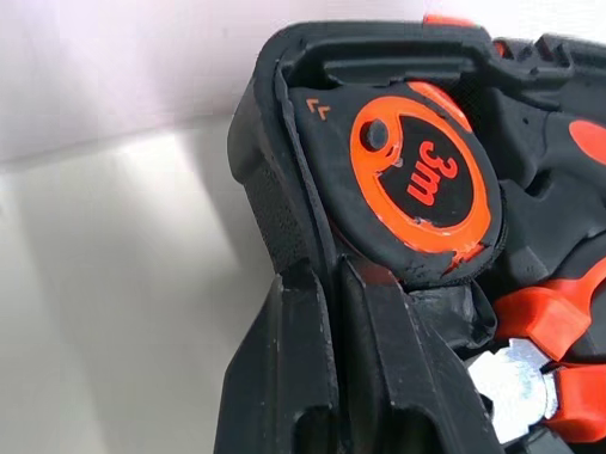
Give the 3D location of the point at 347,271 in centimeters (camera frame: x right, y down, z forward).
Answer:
(0.8, 0.8, 8.9)

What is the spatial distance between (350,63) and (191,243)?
63mm

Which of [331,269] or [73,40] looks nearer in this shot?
[331,269]

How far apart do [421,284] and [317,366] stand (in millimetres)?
49

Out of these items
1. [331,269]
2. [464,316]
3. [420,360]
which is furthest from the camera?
[464,316]

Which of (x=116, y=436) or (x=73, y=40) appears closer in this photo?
(x=116, y=436)

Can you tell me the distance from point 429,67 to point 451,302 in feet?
0.230

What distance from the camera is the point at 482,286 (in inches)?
5.08

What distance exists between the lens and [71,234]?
114 millimetres

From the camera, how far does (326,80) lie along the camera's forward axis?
122 millimetres

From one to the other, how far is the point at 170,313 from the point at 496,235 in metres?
0.084

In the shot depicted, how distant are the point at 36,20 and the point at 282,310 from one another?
0.370ft

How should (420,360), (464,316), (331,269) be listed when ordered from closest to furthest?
1. (420,360)
2. (331,269)
3. (464,316)

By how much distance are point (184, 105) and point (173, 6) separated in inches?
1.59

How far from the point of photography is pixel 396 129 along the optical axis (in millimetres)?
116

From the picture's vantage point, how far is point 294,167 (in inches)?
3.99

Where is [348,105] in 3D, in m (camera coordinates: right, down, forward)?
(0.011, -0.029, 0.113)

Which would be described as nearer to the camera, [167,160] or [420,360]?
[420,360]

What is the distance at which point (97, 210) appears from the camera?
11.9 centimetres

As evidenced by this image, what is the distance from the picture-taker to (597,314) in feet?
0.423

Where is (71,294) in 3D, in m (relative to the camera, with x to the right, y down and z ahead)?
(-0.055, 0.016, 0.110)

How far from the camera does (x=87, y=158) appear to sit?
4.83 inches

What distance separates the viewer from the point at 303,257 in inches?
3.82
